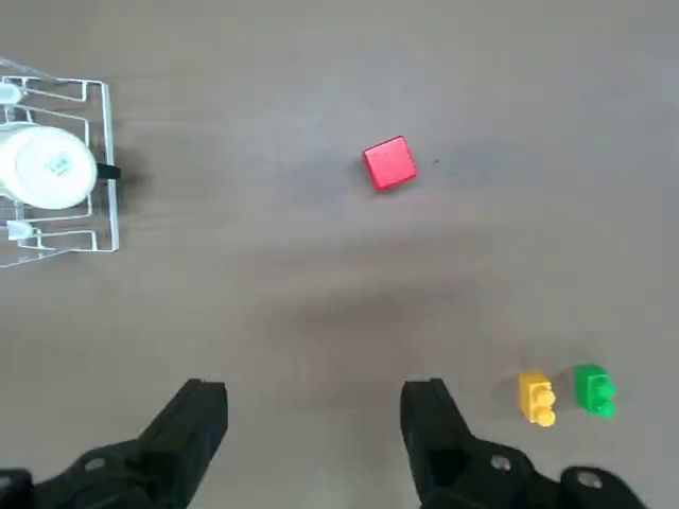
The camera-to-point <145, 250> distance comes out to 58.5 cm.
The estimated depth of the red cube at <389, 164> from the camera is 45.6 cm.
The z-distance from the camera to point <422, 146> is 56.0 cm.
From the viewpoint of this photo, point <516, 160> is 56.5 cm away.
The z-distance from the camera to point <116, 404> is 62.6 cm.
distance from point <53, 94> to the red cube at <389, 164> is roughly 46.0 cm
